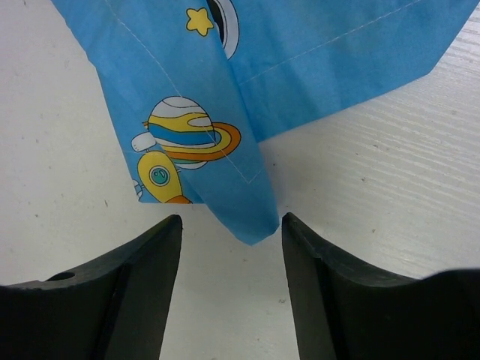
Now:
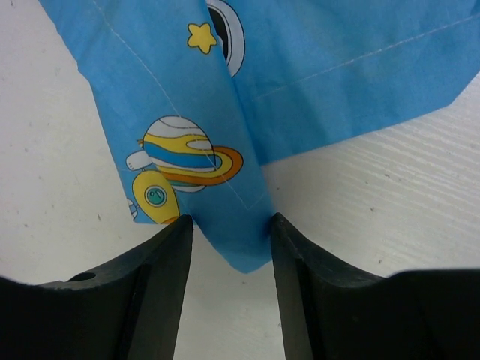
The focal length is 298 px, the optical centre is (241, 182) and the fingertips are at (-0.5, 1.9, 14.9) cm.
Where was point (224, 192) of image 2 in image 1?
[224, 166]
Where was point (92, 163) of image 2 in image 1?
[99, 149]
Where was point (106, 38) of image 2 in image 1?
[113, 28]
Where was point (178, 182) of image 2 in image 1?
[181, 160]
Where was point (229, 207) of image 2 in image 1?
[228, 181]
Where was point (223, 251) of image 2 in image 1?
[227, 223]
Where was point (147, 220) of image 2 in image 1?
[152, 200]
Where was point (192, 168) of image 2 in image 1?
[193, 145]
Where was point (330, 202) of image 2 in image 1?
[323, 175]
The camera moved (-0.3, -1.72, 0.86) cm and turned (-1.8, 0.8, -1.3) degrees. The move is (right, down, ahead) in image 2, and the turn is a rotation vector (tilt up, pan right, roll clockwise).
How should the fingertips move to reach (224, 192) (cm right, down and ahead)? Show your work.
Same point in image 1: (224, 166)
Lens distortion: small
Without the rotation = (224, 166) rotated by (1.8, -0.8, 1.3) degrees = (220, 156)
Shift in y = 156 - 192 = -36 px
Pixels from centre = 156 - 182 = -26 px
Depth = (focal length * move down - pixels from centre * move ahead) / shift = (298 * (-1.72) - (-26) * 0.86) / (-36) = (-512.56 - (-22.36)) / (-36) = -490.2 / (-36) = 13.6 cm
Right of the camera = (x - centre x) * depth / focal length = (224 - 241) * 13.6 / 298 = -0.8 cm
Down from the camera = (y - centre y) * depth / focal length = (192 - 182) * 13.6 / 298 = 0.5 cm
Offset = (right, down, depth) - fingertips = (-0.8, 0.5, 13.6) - (-0.5, 1.9, 14.9) = (-0.3, -1.4, -1.3) cm
Between the fingers? no
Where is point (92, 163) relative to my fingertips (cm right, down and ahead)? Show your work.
Same point in image 1: (99, 149)
Lens distortion: small
Without the rotation = (99, 149) rotated by (1.8, -0.8, 1.3) degrees = (94, 136)
Shift in y = 136 - 163 = -27 px
Pixels from centre = 136 - 182 = -46 px
Depth = (focal length * move down - pixels from centre * move ahead) / shift = (298 * (-1.72) - (-46) * 0.86) / (-27) = (-512.56 - (-39.56)) / (-27) = -473 / (-27) = 17.5 cm
Right of the camera = (x - centre x) * depth / focal length = (92 - 241) * 17.5 / 298 = -8.8 cm
Down from the camera = (y - centre y) * depth / focal length = (163 - 182) * 17.5 / 298 = -1.1 cm
Offset = (right, down, depth) - fingertips = (-8.8, -1.1, 17.5) - (-0.5, 1.9, 14.9) = (-8.3, -3.0, 2.6) cm
Between the fingers? no
